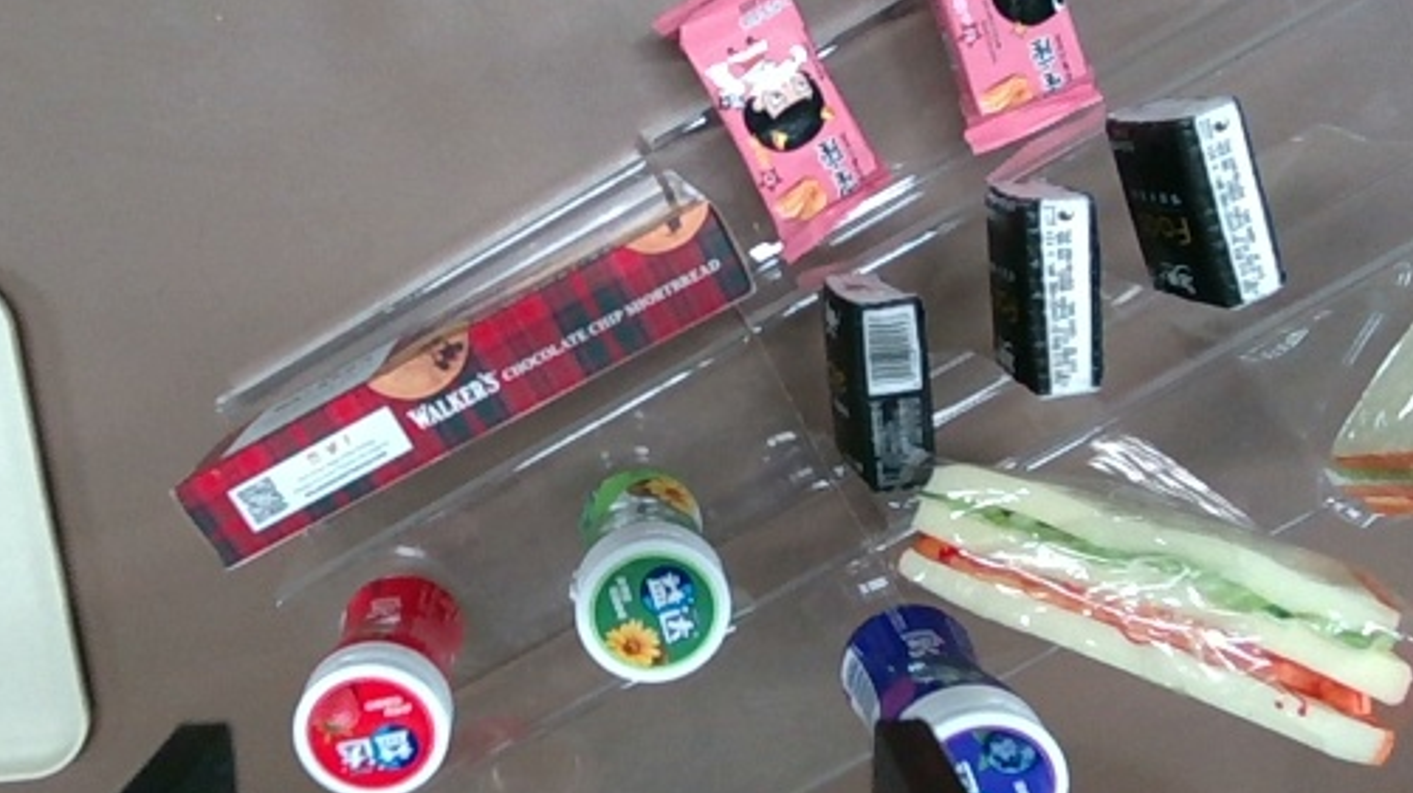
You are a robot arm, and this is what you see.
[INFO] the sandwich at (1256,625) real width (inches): 2.2
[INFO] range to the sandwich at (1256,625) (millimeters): 320
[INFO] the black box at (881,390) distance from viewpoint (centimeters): 39.4
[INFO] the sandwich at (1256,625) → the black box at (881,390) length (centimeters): 13.8
